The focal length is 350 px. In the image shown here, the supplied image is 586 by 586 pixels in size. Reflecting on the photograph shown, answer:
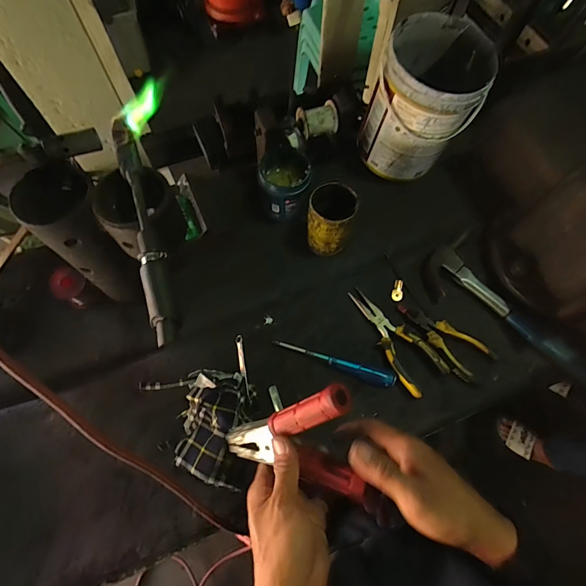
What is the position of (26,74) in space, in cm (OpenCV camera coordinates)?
(-40.5, -33.3, 54.9)

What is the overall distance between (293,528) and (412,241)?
1.655ft

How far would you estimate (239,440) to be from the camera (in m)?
0.383

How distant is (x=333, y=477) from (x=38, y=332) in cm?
53.6

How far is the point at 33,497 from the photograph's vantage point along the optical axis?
509 mm

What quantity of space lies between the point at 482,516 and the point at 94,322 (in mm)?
597

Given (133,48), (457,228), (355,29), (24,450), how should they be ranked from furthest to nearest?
(133,48) → (355,29) → (457,228) → (24,450)

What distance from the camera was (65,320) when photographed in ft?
1.964

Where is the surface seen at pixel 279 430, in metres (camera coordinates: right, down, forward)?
(-0.013, 0.136, 0.348)

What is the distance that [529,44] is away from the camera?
1.039m

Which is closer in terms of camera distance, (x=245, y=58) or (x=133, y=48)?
(x=133, y=48)

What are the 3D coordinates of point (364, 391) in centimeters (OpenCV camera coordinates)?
(11.4, 15.6, 55.6)

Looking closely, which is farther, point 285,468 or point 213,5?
point 213,5

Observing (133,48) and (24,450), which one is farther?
(133,48)

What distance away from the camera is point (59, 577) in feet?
1.562

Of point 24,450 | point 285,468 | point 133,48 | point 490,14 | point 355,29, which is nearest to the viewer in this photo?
point 285,468

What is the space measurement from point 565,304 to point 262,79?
230.8cm

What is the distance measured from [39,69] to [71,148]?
10.43 inches

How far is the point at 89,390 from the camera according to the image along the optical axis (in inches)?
22.10

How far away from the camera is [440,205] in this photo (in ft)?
2.246

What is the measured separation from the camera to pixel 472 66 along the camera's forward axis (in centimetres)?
58.4

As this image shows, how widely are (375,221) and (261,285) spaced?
253 mm

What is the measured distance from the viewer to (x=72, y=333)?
0.595 m
